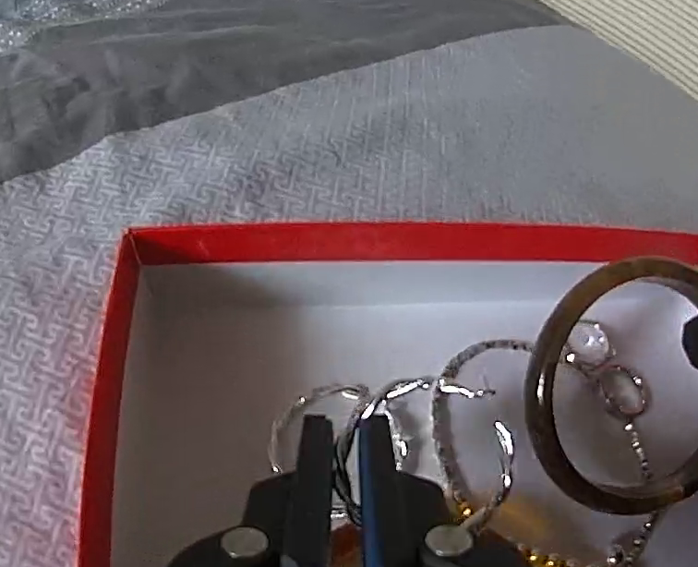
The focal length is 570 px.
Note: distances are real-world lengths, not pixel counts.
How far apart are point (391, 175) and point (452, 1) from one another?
21.8cm

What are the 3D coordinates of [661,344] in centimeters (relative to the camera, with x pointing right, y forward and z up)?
(11.8, 19.1, -2.3)

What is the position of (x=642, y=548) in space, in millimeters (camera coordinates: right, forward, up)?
(91, 146, -82)

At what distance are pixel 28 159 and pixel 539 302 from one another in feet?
0.695

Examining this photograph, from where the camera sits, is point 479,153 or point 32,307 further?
point 479,153

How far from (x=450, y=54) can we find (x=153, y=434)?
0.261 metres

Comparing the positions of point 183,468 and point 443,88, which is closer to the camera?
point 183,468

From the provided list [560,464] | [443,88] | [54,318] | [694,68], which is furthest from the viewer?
[694,68]

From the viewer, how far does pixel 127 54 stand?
10.66 inches

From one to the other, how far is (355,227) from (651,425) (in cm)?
12.1

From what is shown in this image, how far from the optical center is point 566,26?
373mm

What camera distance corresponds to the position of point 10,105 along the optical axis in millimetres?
234

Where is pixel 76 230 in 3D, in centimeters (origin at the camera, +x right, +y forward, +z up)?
(-9.9, 18.9, 1.9)

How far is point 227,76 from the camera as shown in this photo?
0.861ft

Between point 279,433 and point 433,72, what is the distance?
214 millimetres

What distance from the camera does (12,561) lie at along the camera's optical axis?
12.0 cm

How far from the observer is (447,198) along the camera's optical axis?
0.221 metres

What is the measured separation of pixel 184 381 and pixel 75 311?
0.046 m

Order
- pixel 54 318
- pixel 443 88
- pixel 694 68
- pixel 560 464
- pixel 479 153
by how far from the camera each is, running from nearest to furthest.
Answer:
pixel 560 464, pixel 54 318, pixel 479 153, pixel 443 88, pixel 694 68

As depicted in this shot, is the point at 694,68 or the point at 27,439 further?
the point at 694,68

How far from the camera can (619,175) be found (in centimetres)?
25.5

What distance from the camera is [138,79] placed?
0.830 ft

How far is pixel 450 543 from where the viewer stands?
0.244 feet
